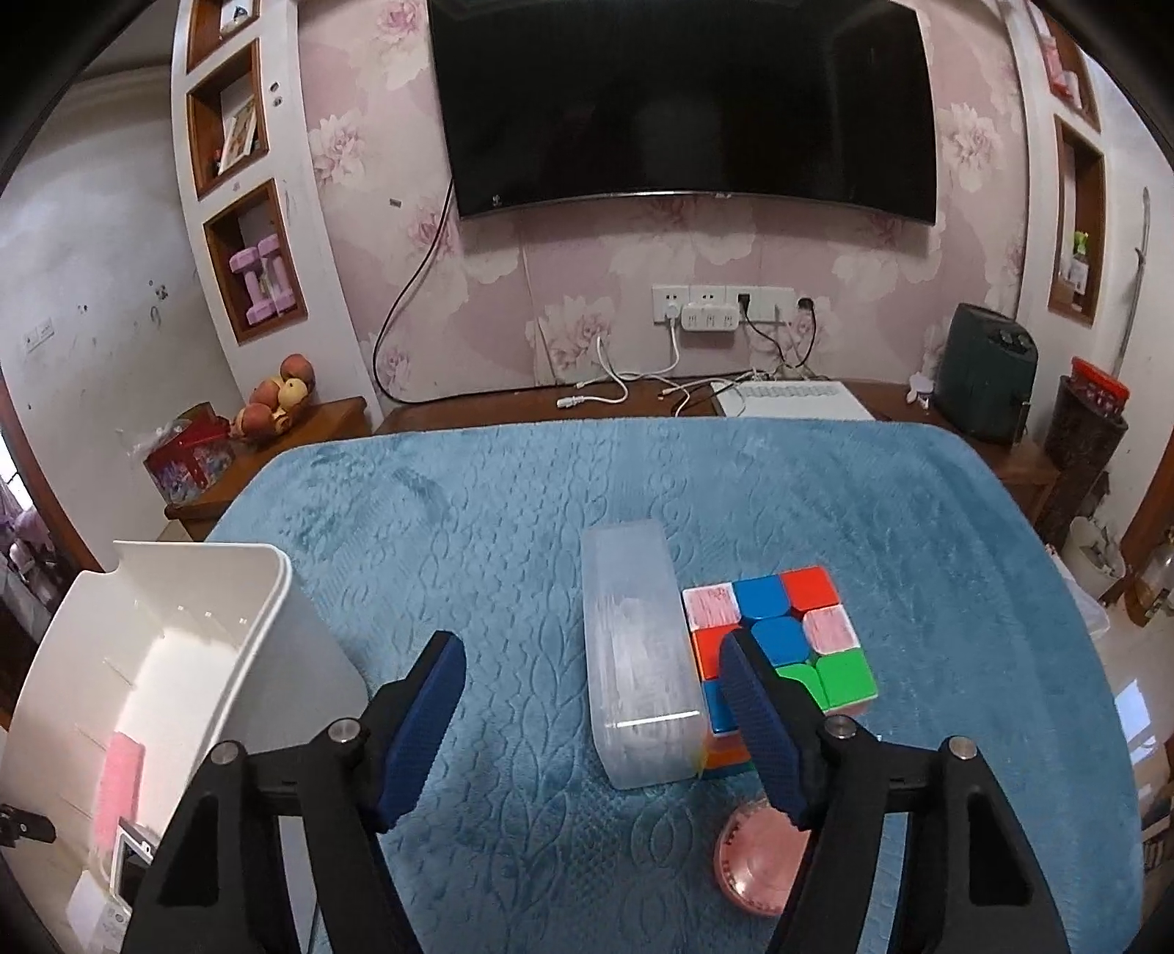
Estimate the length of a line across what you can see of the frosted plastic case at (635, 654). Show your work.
Real size ≈ 3.3 cm
Endpoints: (586, 663), (691, 644)
Size in the image = √((691 − 586)² + (663 − 644)²) = 107 px
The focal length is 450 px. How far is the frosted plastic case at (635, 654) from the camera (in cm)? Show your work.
Depth = focal length × real size ÷ size in the image = 450 × 3.3 ÷ 107 = 13.9 cm
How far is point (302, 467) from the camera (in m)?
0.364
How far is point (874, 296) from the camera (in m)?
0.872
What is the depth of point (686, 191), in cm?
73.5
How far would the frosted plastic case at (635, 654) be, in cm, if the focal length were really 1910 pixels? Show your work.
Depth = focal length × real size ÷ size in the image = 1910 × 3.3 ÷ 107 = 58.9 cm
